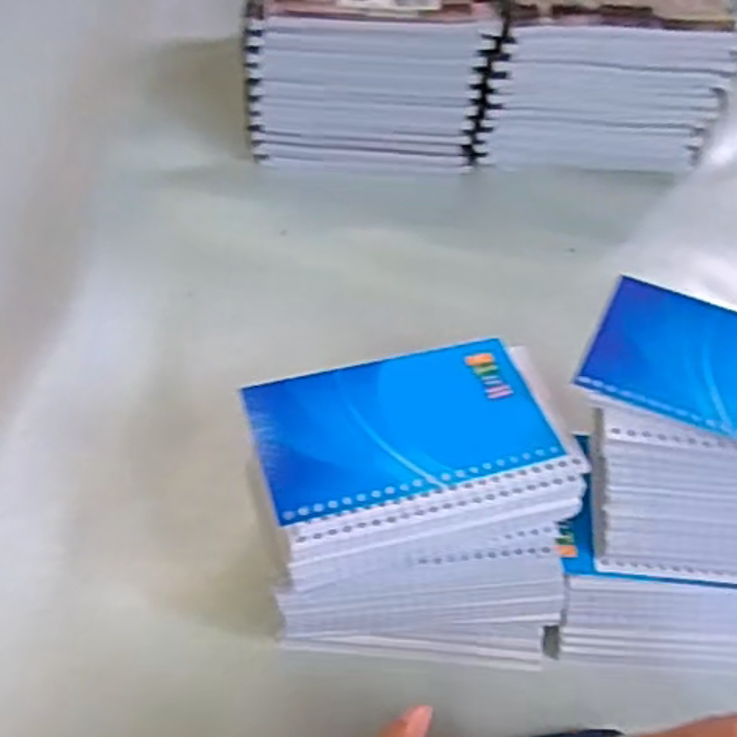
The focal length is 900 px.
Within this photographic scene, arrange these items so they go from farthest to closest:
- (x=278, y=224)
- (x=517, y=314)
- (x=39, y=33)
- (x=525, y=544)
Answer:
(x=39, y=33), (x=278, y=224), (x=517, y=314), (x=525, y=544)

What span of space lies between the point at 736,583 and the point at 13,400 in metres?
0.395

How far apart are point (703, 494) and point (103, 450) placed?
0.320 m

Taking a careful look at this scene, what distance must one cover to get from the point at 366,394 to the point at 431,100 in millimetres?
291

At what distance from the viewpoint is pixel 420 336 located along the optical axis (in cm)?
57.0

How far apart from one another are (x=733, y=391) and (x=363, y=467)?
166mm

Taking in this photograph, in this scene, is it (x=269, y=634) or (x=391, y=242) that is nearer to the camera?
(x=269, y=634)

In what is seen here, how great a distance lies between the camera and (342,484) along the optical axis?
380mm

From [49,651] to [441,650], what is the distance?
7.46 inches

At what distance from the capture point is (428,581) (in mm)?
401

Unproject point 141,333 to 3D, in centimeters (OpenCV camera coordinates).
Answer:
(-14.1, -2.1, 56.5)

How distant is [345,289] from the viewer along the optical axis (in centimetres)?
59.9

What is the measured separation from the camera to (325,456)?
0.391m

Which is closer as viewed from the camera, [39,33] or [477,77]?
[477,77]

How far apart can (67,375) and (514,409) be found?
27.4 centimetres

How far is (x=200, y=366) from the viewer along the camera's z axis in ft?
1.829

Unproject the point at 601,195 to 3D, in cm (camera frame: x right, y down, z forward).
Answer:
(16.8, -12.2, 65.6)

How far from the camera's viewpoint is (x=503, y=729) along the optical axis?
1.344 feet

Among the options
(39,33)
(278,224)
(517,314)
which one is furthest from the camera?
(39,33)

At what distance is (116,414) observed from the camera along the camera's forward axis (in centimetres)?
52.4

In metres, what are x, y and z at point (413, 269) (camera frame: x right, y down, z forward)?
(0.030, -0.064, 0.604)

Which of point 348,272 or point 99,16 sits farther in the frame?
point 99,16

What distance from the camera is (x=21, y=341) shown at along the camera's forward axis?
54.1 cm
